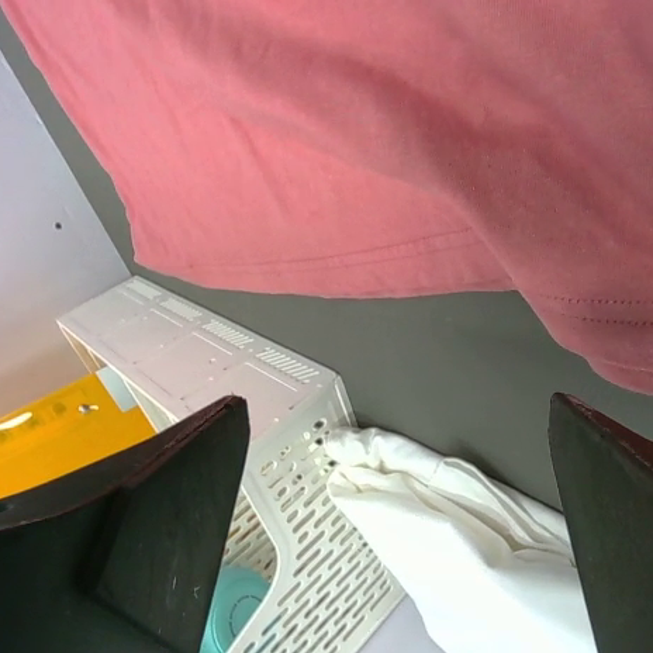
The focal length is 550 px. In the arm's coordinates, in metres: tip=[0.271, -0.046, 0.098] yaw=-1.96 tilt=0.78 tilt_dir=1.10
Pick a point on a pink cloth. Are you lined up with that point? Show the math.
Pink cloth: at (618, 161)
Spot straight below the gripper: (522, 305)
Offset right in the picture: about 0.009 m
Offset up in the picture: about 0.046 m
Picture right, in the arm's axes = (cos(yaw), sin(yaw)) = (cos(-1.96), sin(-1.96)) = (-0.379, -0.925)
Picture up, in the arm's axes = (-sin(yaw), cos(yaw)) = (0.925, -0.379)
Move = offset right * picture right + offset up * picture up = 0.009 * (-0.379, -0.925) + 0.046 * (0.925, -0.379) = (0.039, -0.026) m
New position = tip + move = (0.271, -0.046) + (0.039, -0.026) = (0.310, -0.072) m
Distance to move = sqrt(0.039^2 + (-0.026)^2) = 0.047 m
Lined up (within 0.02 m)? 0.047 >= 0.02, so no
